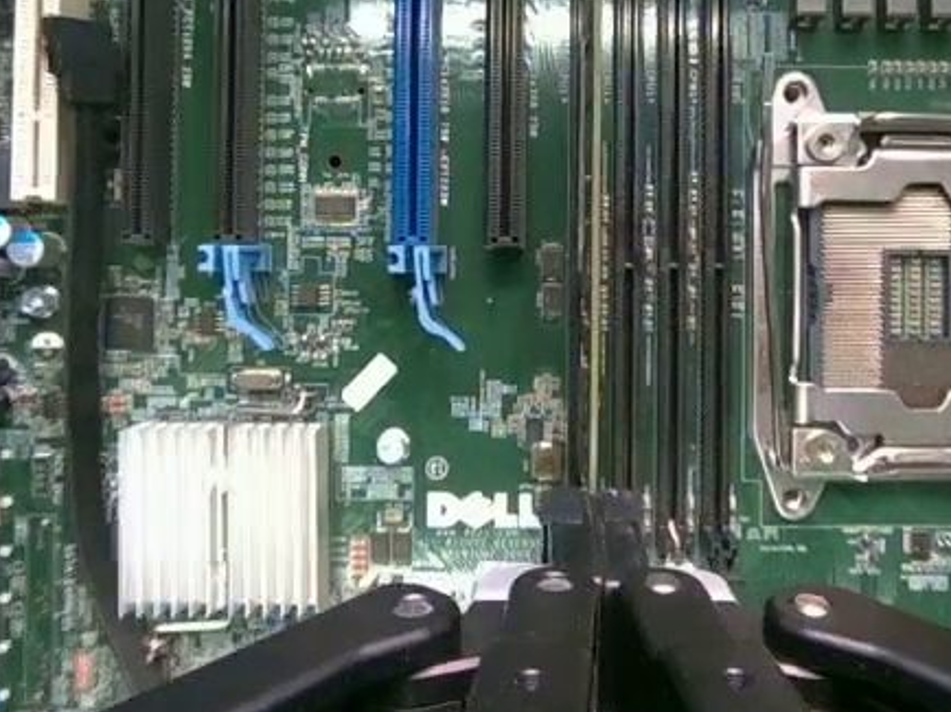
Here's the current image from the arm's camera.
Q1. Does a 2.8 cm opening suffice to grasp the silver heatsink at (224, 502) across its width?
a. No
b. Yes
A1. a. No

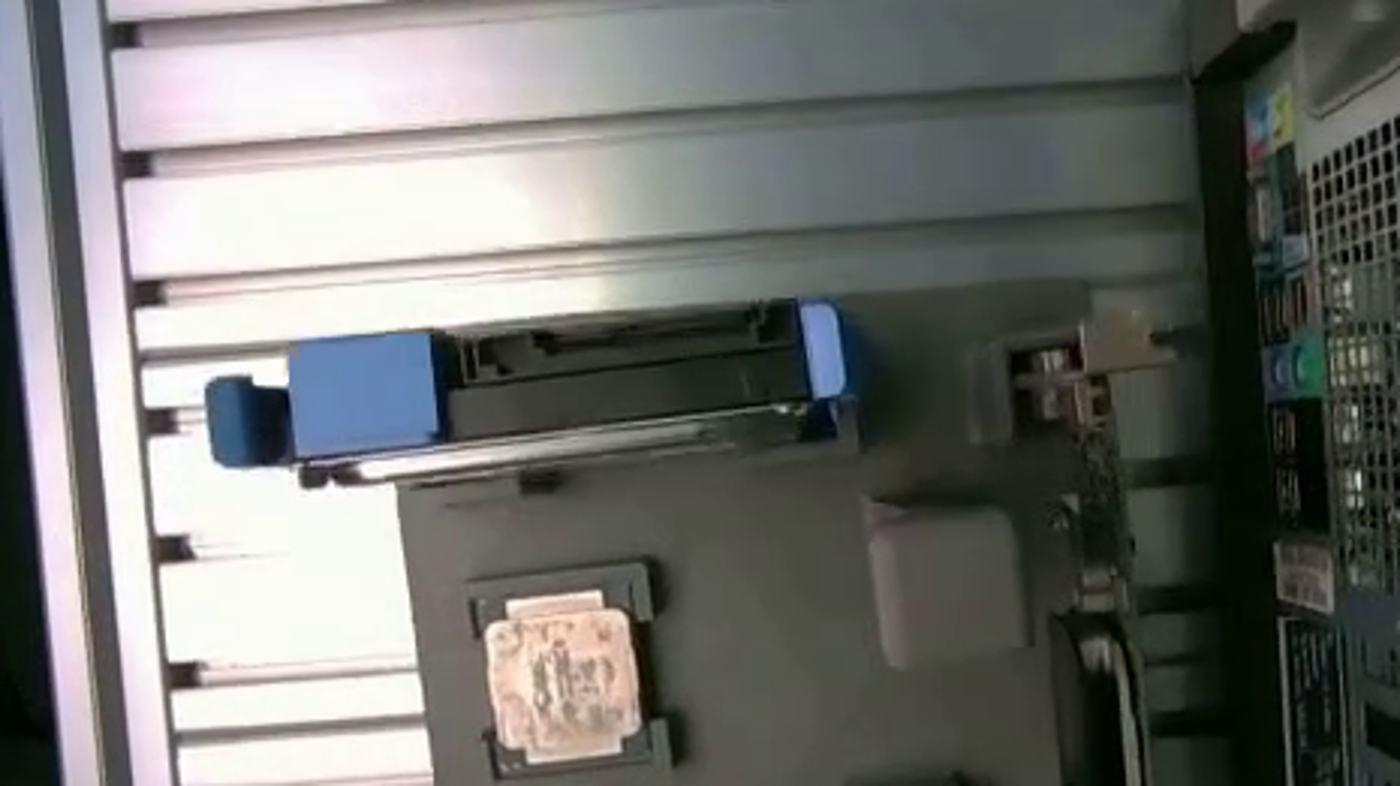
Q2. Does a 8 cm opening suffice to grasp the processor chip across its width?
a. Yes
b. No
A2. a. Yes

